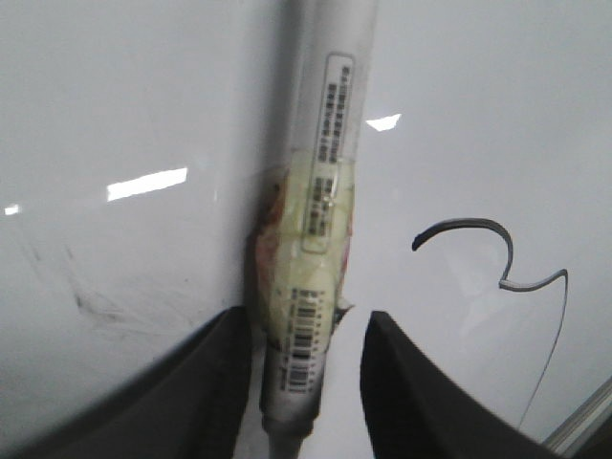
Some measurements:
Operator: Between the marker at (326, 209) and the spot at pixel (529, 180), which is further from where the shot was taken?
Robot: The spot at pixel (529, 180) lies farther out.
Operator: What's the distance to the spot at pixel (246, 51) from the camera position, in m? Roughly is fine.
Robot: About 0.10 m from the camera.
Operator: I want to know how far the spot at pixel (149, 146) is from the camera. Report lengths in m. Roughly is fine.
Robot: Maybe 0.09 m.
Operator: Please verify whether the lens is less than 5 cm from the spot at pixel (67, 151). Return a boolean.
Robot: false
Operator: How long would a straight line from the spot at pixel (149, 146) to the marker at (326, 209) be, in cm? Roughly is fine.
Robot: 4 cm
